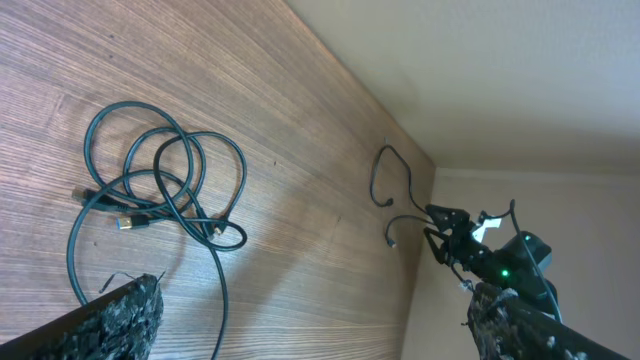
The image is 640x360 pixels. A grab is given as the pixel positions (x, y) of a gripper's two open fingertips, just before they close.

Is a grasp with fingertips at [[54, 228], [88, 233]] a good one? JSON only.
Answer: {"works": true}

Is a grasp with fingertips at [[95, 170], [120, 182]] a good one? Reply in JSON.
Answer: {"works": false, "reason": "slips"}

